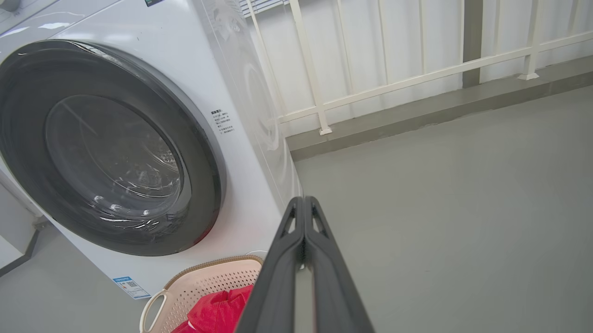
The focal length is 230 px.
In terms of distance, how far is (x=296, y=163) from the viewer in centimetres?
121.5

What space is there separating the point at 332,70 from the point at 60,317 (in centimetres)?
152.6

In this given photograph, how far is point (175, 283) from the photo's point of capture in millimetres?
572

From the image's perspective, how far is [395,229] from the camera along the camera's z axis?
2.112 feet

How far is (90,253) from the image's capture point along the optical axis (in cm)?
60.3

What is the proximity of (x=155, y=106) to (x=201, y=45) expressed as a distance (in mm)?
127

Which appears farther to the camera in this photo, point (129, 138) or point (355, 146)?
point (355, 146)

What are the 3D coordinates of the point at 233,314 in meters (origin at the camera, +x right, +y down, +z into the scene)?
(-0.127, 0.318, 0.474)

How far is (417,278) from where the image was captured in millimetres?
503

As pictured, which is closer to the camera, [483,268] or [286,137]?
[483,268]

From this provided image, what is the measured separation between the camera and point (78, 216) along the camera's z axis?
51.1cm

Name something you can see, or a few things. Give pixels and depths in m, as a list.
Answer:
- cream railing (311, 70): 1.071 m

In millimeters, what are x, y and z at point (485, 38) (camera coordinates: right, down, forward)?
(975, -642, 1092)

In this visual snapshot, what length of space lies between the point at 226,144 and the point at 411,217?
56.5cm

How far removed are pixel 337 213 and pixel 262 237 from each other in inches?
12.88

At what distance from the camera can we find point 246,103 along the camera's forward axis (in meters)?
0.48

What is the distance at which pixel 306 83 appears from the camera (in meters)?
1.19

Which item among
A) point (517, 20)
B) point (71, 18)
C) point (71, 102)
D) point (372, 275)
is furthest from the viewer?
point (517, 20)
